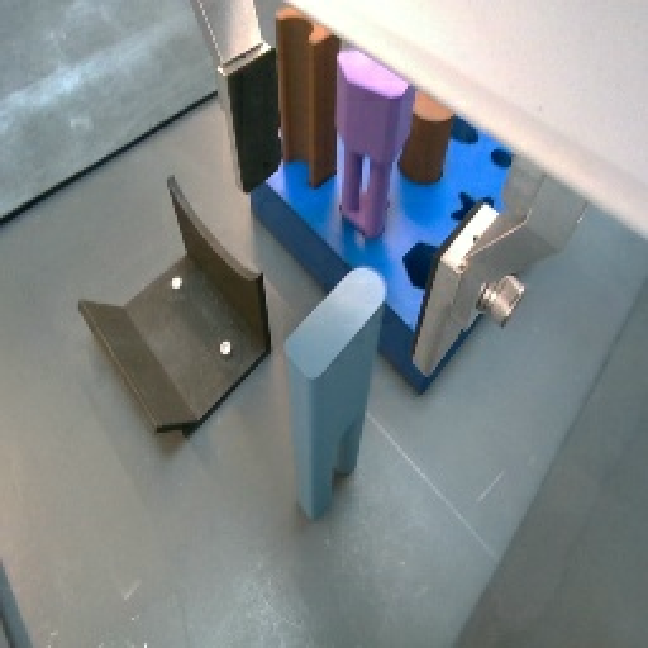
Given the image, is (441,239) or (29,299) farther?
(29,299)

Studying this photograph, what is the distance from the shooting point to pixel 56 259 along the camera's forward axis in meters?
0.394

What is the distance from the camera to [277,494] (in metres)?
0.290

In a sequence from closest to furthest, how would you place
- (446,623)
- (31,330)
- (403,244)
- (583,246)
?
(446,623) → (403,244) → (31,330) → (583,246)

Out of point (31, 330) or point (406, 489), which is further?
point (31, 330)

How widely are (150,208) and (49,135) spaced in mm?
131

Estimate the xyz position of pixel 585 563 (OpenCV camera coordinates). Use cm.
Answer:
(15.8, 10.5, 22.9)

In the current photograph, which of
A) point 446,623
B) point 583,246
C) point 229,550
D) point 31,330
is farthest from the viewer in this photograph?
point 583,246

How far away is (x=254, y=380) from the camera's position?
33.2 centimetres

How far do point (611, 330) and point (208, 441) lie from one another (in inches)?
14.17

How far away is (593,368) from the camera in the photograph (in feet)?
1.106

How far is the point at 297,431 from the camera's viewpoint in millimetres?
202

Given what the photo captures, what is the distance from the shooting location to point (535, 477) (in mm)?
295

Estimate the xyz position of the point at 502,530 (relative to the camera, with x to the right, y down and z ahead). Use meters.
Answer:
(0.132, 0.110, 0.278)

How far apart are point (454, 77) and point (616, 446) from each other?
0.283 metres

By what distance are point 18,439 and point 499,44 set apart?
14.72 inches

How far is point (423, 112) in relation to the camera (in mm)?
331

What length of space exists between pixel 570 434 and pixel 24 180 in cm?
55.3

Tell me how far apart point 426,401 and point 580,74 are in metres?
0.278

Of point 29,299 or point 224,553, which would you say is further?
point 29,299

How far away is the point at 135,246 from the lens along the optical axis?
1.314 ft

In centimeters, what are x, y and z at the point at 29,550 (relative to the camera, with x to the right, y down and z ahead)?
(-20.0, 11.8, 27.2)

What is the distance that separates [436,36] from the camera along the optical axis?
0.249 ft
